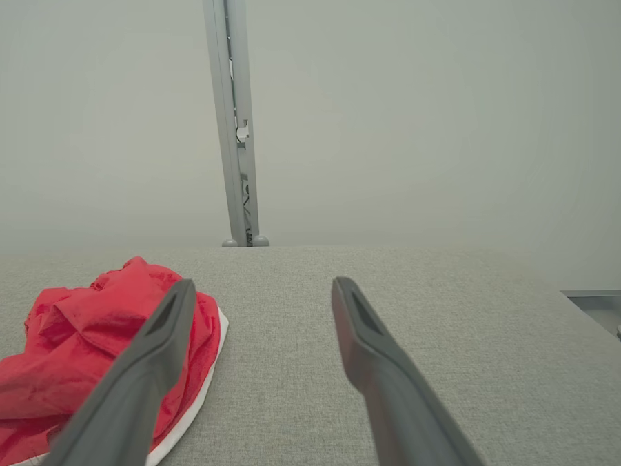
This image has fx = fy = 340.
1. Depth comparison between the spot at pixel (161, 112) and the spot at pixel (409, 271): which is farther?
spot at pixel (161, 112)
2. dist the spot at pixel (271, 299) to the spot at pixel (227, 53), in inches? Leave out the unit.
20.0
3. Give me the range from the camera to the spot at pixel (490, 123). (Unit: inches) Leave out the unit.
29.0
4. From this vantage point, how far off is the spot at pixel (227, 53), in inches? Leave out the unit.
25.2
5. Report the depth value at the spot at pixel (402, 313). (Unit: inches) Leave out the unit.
13.8
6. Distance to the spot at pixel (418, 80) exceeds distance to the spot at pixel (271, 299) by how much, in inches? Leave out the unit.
13.1
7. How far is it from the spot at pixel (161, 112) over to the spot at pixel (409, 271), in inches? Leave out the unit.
21.9
